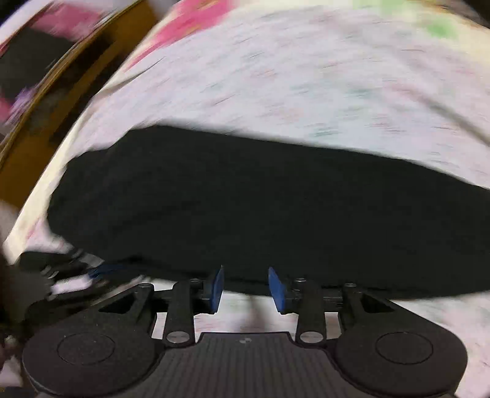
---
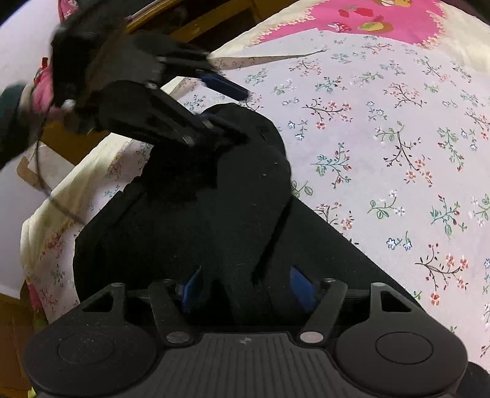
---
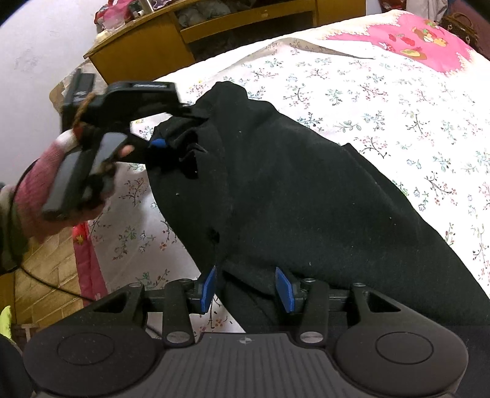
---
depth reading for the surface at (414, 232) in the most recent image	17 centimetres
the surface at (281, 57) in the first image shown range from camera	34 centimetres
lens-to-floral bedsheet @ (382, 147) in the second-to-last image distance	20 centimetres
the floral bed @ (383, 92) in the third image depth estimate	31 centimetres
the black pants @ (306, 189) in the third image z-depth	21 centimetres
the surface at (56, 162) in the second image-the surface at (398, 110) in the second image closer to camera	the surface at (398, 110) in the second image
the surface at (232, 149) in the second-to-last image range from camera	22 centimetres
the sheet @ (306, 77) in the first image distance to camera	31 centimetres
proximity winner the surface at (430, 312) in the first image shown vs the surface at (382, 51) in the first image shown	the surface at (430, 312) in the first image shown
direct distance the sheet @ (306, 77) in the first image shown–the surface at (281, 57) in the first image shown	8 centimetres
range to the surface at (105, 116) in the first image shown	45 centimetres
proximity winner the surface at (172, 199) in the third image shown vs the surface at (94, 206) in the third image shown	the surface at (94, 206) in the third image shown
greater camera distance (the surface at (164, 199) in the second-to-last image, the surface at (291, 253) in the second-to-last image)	the surface at (164, 199) in the second-to-last image
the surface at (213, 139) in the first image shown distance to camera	29 centimetres
